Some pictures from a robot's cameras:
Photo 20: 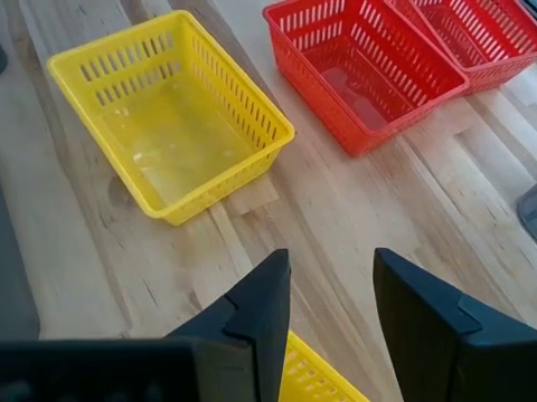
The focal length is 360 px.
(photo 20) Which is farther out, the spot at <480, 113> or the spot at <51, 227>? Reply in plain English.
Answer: The spot at <480, 113> is farther.
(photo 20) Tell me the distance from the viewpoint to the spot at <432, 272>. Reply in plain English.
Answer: I'd say 10.7 inches.
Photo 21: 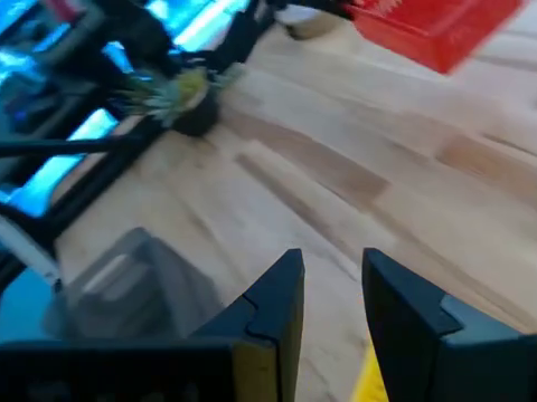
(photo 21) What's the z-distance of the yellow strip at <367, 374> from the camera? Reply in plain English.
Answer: The camera is 8.2 inches from the yellow strip at <367, 374>.
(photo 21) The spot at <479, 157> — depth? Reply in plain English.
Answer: Close to 12.9 inches.
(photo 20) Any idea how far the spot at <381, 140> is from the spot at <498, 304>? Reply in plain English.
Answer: Close to 6.2 inches.
